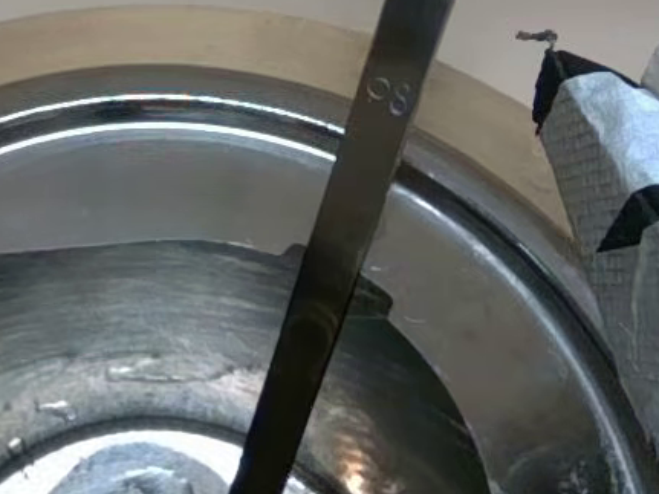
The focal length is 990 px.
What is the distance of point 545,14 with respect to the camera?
12.24 inches

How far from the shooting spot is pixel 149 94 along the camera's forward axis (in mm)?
266

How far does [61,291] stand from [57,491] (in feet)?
0.157

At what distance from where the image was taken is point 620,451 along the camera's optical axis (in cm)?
24.3

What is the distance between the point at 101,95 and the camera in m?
0.263

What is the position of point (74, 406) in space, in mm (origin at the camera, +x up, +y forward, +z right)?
(-36, 225, -59)

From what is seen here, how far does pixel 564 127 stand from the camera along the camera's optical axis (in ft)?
0.393

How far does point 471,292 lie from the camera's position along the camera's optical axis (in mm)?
257

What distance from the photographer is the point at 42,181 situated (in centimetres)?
25.0

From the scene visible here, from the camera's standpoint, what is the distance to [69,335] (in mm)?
231

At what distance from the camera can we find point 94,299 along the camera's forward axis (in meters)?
0.237

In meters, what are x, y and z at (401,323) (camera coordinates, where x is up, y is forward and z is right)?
(-0.018, 0.251, 0.016)

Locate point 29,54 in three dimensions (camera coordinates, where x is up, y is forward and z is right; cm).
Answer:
(5.4, 26.6, -8.4)
